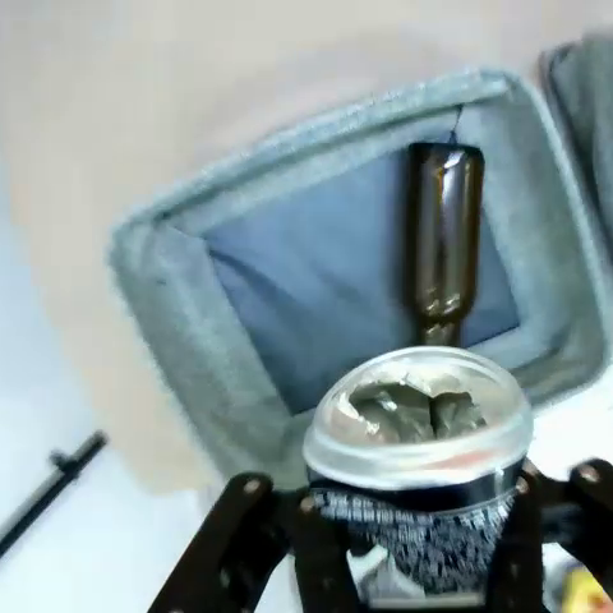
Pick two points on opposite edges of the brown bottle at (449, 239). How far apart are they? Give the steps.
Real size ~ 4.8 cm
Opposite edges: (406, 237), (479, 241)
Size in the image = sqrt((479 - 406)**2 + (241 - 237)**2) = 73 px
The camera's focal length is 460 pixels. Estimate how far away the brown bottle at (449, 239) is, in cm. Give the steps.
Distance from the camera = focal length * real size / size in the image = 460 * 4.8 / 73 = 30.2 cm
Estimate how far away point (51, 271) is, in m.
0.346
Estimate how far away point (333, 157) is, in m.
0.315
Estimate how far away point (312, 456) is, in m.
0.101
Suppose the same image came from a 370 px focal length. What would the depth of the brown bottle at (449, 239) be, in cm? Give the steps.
Distance from the camera = focal length * real size / size in the image = 370 * 4.8 / 73 = 24.3 cm
